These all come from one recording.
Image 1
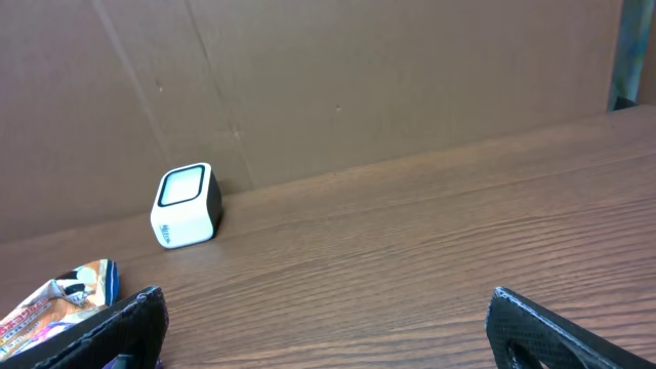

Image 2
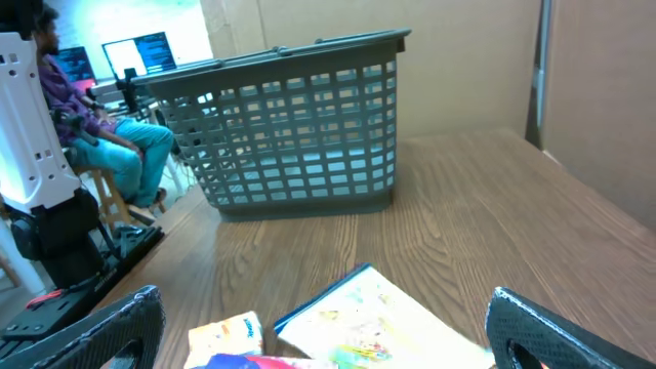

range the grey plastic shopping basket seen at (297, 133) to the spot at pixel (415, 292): 280 mm
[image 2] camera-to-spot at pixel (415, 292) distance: 395 mm
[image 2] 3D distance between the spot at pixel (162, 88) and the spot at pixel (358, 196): 348 mm
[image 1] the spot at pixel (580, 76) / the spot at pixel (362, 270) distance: 525 mm
